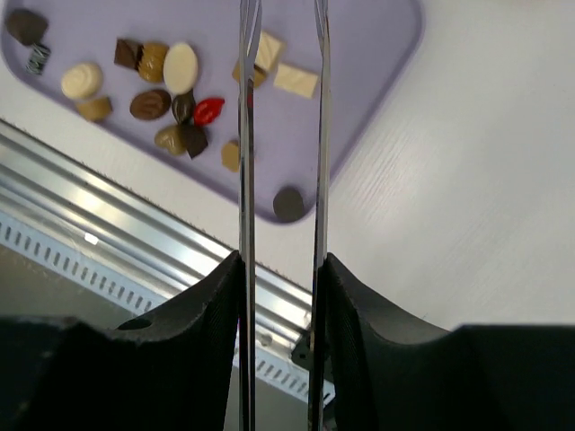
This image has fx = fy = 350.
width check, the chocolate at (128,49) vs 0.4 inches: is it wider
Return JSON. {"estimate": true}
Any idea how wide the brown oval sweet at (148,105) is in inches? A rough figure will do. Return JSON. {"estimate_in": 1}
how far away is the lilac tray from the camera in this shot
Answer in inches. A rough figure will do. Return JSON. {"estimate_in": 11}
